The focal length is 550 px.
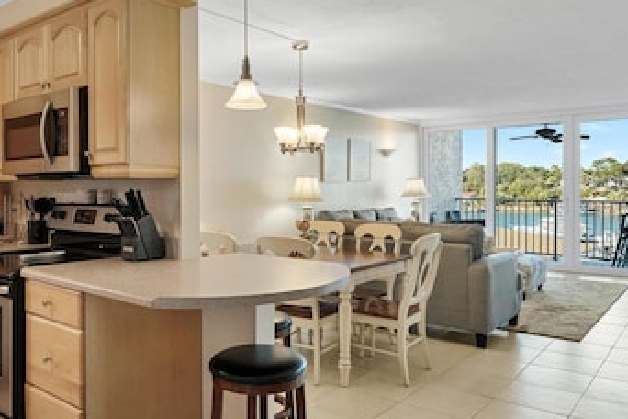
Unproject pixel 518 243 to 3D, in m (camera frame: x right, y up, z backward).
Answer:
(3.17, -0.52, -9.02)

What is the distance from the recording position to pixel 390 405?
3.24m

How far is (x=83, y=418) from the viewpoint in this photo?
6.66ft

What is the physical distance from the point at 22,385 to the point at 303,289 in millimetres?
1367

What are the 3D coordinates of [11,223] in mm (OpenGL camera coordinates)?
(-2072, -93, -3560)

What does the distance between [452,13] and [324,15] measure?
841mm

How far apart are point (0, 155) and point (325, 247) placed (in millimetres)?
2514

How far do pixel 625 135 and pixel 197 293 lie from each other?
785 cm

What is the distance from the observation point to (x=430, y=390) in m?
3.49

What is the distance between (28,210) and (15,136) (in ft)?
2.02

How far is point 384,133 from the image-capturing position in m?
8.73

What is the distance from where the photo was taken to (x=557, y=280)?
7.42 metres

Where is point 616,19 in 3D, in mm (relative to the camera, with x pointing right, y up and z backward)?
(2026, 1296, -3916)

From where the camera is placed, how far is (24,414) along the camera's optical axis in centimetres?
227

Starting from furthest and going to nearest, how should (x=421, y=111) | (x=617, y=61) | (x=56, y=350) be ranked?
(x=421, y=111)
(x=617, y=61)
(x=56, y=350)

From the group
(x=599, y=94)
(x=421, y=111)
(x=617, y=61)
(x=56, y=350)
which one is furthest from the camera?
(x=421, y=111)

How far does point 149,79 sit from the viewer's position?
97.0 inches

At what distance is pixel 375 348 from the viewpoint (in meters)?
4.01

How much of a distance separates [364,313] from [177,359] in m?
1.63

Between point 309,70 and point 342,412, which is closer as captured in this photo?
point 342,412

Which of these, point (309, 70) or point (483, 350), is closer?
point (483, 350)

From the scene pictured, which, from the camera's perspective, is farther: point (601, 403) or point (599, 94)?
point (599, 94)

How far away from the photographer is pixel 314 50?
455cm
